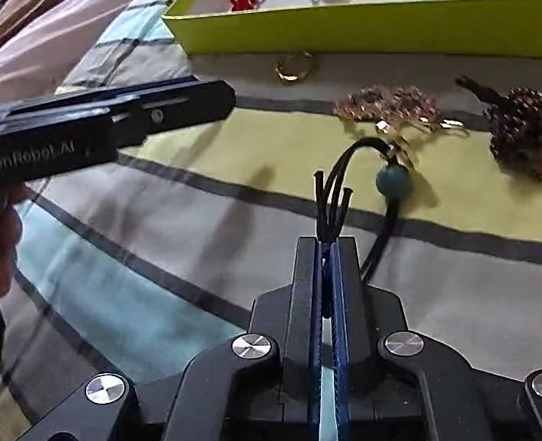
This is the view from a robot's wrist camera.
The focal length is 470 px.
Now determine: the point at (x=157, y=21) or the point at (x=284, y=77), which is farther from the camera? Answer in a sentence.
Checking the point at (x=157, y=21) against the point at (x=284, y=77), the farther from the camera turns out to be the point at (x=157, y=21).

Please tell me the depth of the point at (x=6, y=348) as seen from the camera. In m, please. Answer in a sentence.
The camera is separated from the point at (x=6, y=348) by 0.249 metres.

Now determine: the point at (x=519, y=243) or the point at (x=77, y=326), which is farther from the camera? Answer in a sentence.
Comparing the point at (x=77, y=326) and the point at (x=519, y=243), the more distant object is the point at (x=77, y=326).

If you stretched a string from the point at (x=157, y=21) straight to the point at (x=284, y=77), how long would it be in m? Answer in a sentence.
The vector from the point at (x=157, y=21) to the point at (x=284, y=77) has a length of 0.201 metres.

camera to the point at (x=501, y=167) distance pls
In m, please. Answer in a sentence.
Along the camera's viewing axis, the point at (x=501, y=167) is 0.153 metres out.

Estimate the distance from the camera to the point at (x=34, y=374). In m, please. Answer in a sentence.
Seen from the camera, the point at (x=34, y=374) lies at a depth of 0.225 metres.

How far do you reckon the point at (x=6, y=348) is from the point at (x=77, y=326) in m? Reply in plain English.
Straight-line distance, the point at (x=6, y=348) to the point at (x=77, y=326): 0.071 metres.

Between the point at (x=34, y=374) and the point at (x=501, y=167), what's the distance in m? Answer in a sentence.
The Euclidean distance from the point at (x=34, y=374) to the point at (x=501, y=167) measures 0.247 metres.

